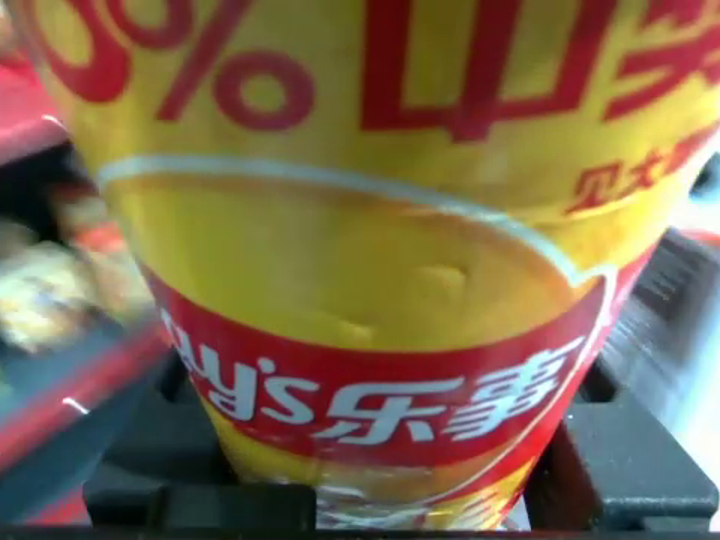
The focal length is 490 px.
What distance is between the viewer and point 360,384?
0.053 m

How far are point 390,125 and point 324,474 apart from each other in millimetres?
48

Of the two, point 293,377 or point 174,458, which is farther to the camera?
point 174,458

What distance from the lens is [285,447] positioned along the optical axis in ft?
0.203

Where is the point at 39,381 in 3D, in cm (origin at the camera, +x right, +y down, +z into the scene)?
(-48.8, 17.1, 71.7)

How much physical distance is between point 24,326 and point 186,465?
760mm

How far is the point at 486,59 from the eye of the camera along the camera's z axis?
0.035 metres

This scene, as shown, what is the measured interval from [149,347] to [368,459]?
0.819 metres

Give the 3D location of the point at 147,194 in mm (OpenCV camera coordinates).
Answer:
(-19, -7, 44)

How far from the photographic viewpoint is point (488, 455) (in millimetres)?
65

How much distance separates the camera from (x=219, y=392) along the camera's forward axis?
2.35 inches

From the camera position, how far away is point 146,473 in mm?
71

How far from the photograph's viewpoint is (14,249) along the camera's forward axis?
695mm

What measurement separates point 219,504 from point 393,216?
50 mm

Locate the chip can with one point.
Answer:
(369, 270)

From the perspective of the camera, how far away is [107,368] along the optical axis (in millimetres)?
753

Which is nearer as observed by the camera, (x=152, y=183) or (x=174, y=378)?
(x=152, y=183)
